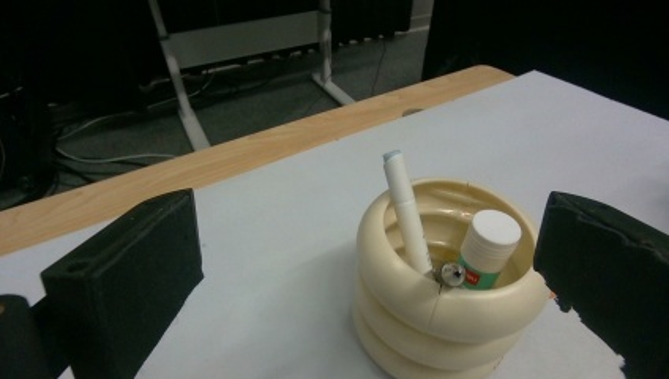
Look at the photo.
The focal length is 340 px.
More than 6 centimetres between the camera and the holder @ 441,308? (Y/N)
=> Y
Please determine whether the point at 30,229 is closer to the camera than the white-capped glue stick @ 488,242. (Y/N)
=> N
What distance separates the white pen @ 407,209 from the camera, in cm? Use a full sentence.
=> Relative to the camera, the white pen @ 407,209 sits at a depth of 19.1 centimetres.
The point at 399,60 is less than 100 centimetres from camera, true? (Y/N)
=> N
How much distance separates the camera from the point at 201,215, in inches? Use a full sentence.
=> Relative to the camera, the point at 201,215 sits at a depth of 12.8 inches.
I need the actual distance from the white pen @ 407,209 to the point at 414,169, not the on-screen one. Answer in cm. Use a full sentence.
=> Measured point to point, the white pen @ 407,209 and the point at 414,169 are 19.6 centimetres apart.
